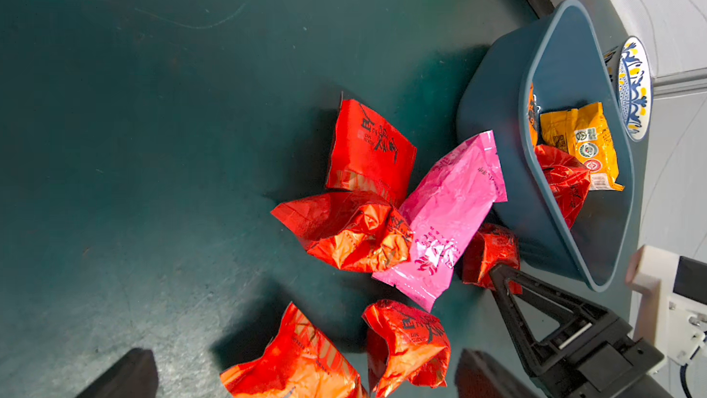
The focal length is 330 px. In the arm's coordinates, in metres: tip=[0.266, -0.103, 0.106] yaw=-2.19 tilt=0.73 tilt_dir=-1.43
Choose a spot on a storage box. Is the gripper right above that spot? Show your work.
Storage box: pixel (496, 95)
Going straight down, the gripper lands at: (211, 289)
Offset right in the image ≈ 0.207 m
Offset up in the image ≈ 0.120 m
Image right, in the arm's axes = (cos(yaw), sin(yaw)) = (cos(-2.19), sin(-2.19)) = (-0.580, -0.814)
Image up, in the arm's axes = (-sin(yaw), cos(yaw)) = (0.814, -0.580)
Move = offset right * image right + offset up * image up = 0.207 * (-0.580, -0.814) + 0.120 * (0.814, -0.580) = (-0.022, -0.238) m
Goal = tip + move = (0.266, -0.103) + (-0.022, -0.238) = (0.244, -0.341) m
Length of the move = sqrt((-0.022)^2 + (-0.238)^2) = 0.239 m
Lined up (within 0.02 m)? 0.239 >= 0.02, so no
